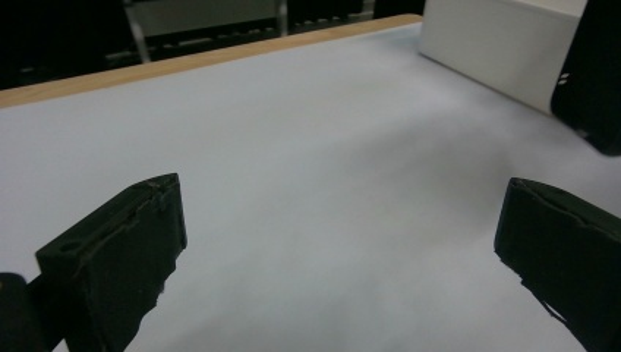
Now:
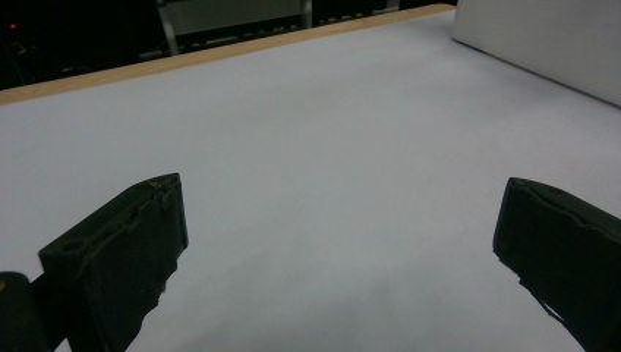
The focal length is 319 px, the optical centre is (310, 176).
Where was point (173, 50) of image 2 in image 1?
[142, 52]
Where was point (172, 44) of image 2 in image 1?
[141, 46]
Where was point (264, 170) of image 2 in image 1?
[213, 201]
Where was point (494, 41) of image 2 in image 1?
[459, 57]
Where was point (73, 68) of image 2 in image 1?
[33, 68]
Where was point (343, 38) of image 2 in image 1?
[309, 50]
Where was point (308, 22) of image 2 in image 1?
[283, 26]
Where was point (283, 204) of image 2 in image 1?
[231, 241]
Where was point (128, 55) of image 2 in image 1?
[93, 56]
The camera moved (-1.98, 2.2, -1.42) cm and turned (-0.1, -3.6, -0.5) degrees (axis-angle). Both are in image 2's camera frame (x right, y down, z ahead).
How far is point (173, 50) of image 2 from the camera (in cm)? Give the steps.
In image 1: (142, 52)
Lens distortion: small
With the camera's turn undone = (142, 52) rotated by (0.1, 3.6, 0.5) degrees = (168, 54)
Shift in x = 168 - 173 = -5 px, too small to triangulate
Depth by eye ≈ 155.9 cm
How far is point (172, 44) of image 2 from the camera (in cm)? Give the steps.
In image 1: (141, 46)
Lens distortion: small
With the camera's turn undone = (141, 46) rotated by (0.1, 3.6, 0.5) degrees = (167, 48)
Shift in x = 167 - 172 = -5 px, too small to triangulate
Depth by eye ≈ 153.8 cm
